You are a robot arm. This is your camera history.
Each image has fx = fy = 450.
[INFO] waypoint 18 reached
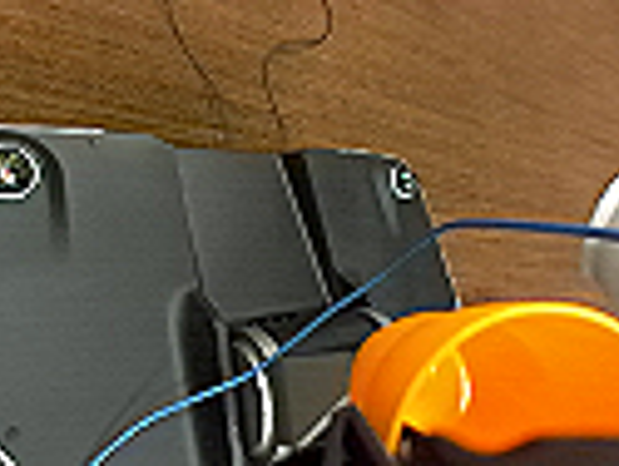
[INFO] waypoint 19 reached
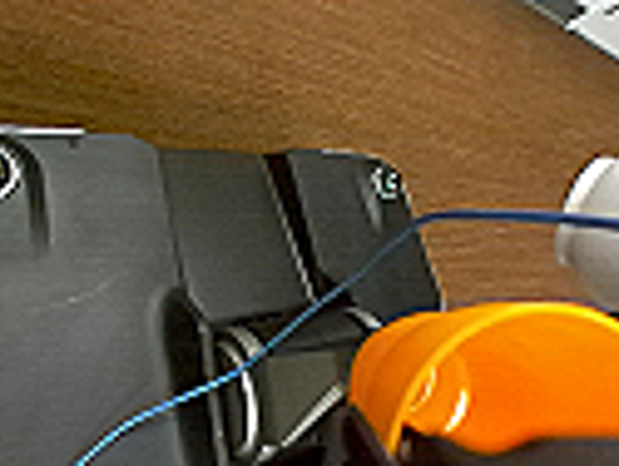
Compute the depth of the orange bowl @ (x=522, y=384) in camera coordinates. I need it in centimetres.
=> 16.5
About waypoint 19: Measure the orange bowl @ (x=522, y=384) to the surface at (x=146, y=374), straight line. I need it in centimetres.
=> 34.8
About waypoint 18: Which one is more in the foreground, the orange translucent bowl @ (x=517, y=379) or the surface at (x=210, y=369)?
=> orange translucent bowl @ (x=517, y=379)
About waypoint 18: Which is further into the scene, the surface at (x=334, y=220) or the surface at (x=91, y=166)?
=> surface at (x=334, y=220)
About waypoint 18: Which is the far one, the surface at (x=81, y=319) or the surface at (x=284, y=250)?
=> surface at (x=284, y=250)
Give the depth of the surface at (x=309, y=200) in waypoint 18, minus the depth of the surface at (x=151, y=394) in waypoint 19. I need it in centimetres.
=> 22.0
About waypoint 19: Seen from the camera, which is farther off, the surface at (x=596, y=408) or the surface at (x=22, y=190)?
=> surface at (x=22, y=190)
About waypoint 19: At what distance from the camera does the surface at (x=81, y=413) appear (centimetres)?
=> 38.3
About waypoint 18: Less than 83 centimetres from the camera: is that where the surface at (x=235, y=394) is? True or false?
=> true
